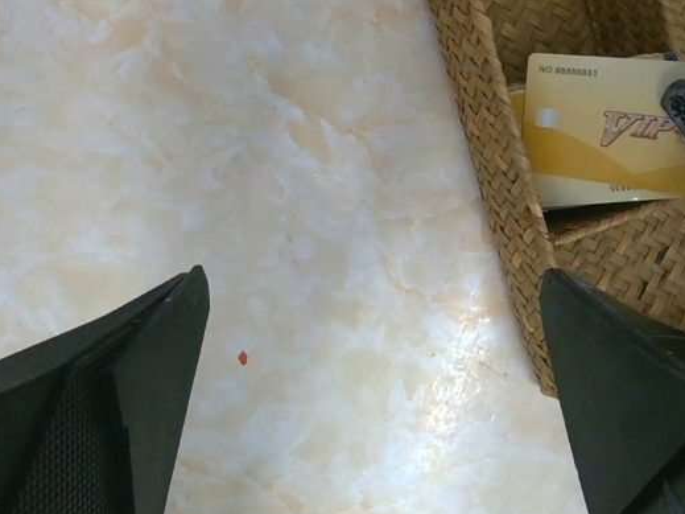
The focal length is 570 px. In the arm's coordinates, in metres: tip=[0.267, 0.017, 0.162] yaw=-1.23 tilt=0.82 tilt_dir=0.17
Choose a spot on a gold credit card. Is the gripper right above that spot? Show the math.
Gold credit card: at (602, 136)
Going straight down, the gripper lands at: (322, 229)
Gap right in the image: about 0.113 m
Gap up in the image: about 0.044 m
Image right, in the arm's axes = (cos(yaw), sin(yaw)) = (cos(-1.23), sin(-1.23)) = (0.334, -0.942)
Image up, in the arm's axes = (-sin(yaw), cos(yaw)) = (0.942, 0.334)
Move = gap right * image right + gap up * image up = 0.113 * (0.334, -0.942) + 0.044 * (0.942, 0.334) = (0.079, -0.092) m
Target = tip + move = (0.267, 0.017) + (0.079, -0.092) = (0.346, -0.075) m
Distance to move = sqrt(0.079^2 + (-0.092)^2) = 0.121 m
Lined up (within 0.02 m)? 0.121 >= 0.02, so no
